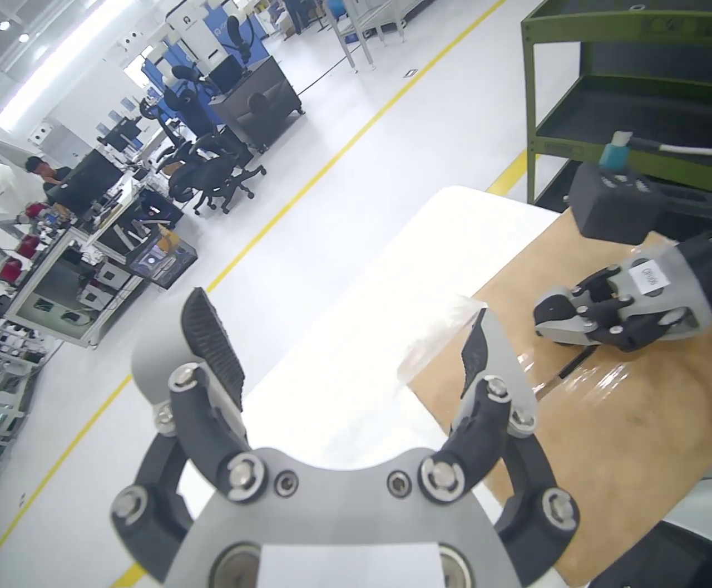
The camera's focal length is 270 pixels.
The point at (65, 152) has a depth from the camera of 13.5 feet.
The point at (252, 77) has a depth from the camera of 9.4 feet.
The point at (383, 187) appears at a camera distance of 6.0 feet.
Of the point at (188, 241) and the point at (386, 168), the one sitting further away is the point at (188, 241).
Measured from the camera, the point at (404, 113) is 7.2 feet away.
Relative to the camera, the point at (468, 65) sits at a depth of 6.9 feet.
